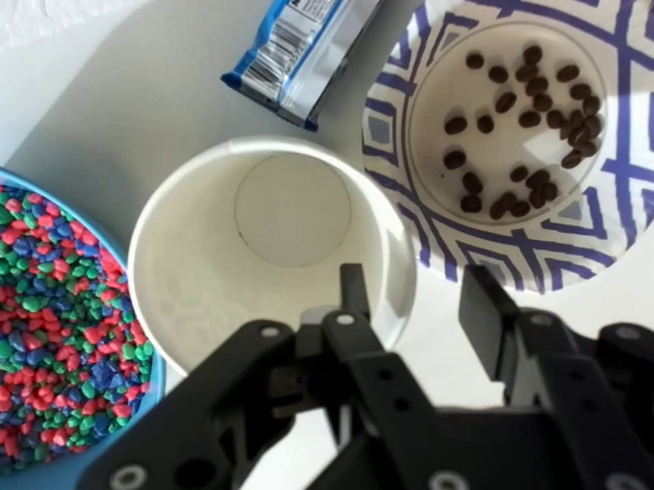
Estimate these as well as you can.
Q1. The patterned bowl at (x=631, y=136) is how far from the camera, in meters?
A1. 0.24m

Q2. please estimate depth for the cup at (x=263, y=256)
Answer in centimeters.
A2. 27cm

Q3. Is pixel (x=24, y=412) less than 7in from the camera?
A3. no

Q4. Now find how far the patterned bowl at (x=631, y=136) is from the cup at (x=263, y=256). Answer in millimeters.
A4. 190mm

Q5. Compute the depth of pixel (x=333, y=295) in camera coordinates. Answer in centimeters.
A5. 26cm

